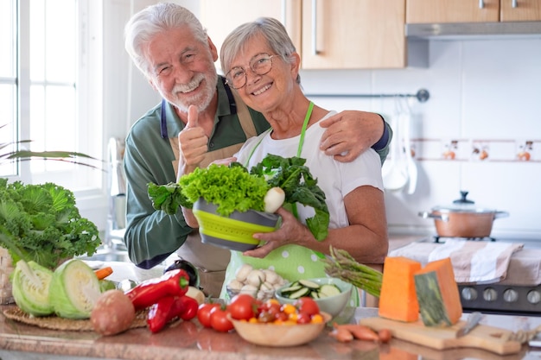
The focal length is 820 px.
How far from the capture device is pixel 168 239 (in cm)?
236

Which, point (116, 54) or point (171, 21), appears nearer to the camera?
point (171, 21)

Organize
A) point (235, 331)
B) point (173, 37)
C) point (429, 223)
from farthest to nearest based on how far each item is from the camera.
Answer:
point (429, 223)
point (173, 37)
point (235, 331)

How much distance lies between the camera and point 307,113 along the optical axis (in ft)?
7.21

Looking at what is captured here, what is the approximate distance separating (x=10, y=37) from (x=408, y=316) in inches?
94.6

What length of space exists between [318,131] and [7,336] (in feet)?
3.06

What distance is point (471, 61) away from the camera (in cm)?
400

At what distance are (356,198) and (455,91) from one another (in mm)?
2131

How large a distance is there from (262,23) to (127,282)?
747 mm

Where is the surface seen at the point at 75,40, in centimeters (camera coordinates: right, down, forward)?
(-95, -68, 402)

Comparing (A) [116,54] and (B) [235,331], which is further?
(A) [116,54]

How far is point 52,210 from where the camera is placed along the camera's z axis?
6.71 ft

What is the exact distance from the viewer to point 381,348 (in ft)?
5.30

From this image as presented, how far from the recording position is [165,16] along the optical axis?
2393 millimetres

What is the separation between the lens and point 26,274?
71.5 inches

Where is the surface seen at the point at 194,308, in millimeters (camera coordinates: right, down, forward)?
(-167, 282, 1802)

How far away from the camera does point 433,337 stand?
161 centimetres

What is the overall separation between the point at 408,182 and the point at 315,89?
27.0 inches

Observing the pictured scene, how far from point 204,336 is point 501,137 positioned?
2643 millimetres

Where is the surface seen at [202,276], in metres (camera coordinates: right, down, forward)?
(-0.21, 0.30, 2.59)

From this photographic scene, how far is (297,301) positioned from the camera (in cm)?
166

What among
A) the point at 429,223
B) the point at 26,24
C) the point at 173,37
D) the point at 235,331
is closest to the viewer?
the point at 235,331

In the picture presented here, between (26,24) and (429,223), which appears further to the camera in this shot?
(429,223)
